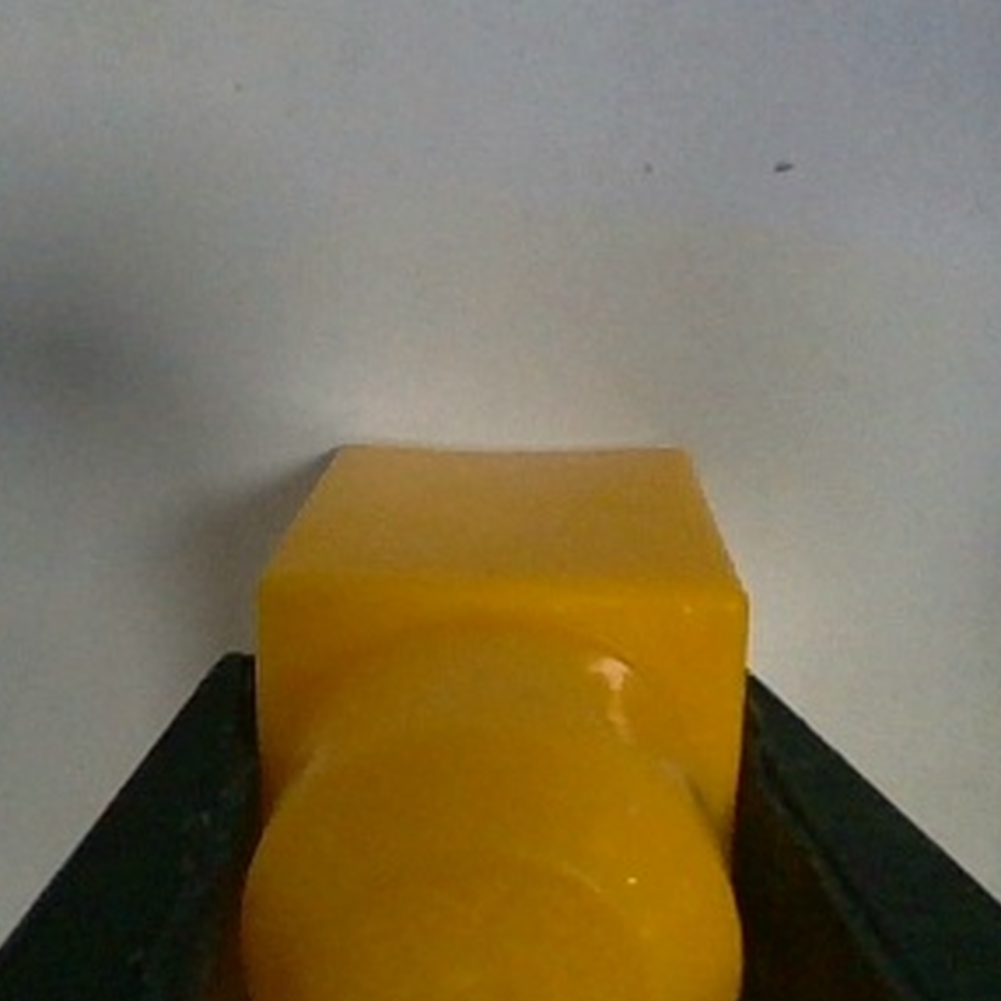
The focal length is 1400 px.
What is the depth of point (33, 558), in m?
0.13
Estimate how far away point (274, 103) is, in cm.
12.1
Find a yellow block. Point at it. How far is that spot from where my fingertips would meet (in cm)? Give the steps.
Where the fingertips would meet: at (483, 711), depth: about 10.2 cm
Yellow block: at (502, 638), depth: about 8.4 cm
Forward = object depth - fingertip depth = 8.4 - 10.2 = -1.8 cm
Right of the fingertips: about -0.1 cm
Down from the fingertips: about -0.7 cm
Straight-line distance = sqrt(forward^2 + right^2 + down^2) = sqrt((-1.8)^2 + (-0.1)^2 + (-0.7)^2) = 1.9 cm
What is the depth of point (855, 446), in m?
0.12
